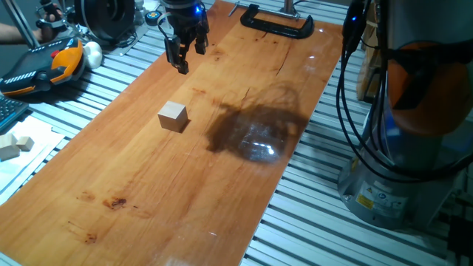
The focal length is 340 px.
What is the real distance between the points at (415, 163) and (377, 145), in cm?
7.6
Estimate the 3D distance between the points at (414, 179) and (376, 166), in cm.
7.2
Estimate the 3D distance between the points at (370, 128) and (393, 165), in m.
0.092
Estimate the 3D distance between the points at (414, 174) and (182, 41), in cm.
55.5
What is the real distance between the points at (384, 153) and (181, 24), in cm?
49.6
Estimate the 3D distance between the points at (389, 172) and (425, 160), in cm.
6.7
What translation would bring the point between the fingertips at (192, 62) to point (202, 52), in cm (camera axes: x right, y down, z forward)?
2.2, -3.1, 2.1
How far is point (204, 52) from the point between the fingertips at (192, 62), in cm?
4.4
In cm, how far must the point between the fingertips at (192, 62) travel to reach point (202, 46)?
4.8
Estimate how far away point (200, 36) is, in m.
0.811
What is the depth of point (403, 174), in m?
0.656
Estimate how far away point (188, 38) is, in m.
0.766
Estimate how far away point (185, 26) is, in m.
0.732
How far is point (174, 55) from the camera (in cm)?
75.1
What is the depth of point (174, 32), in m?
0.750
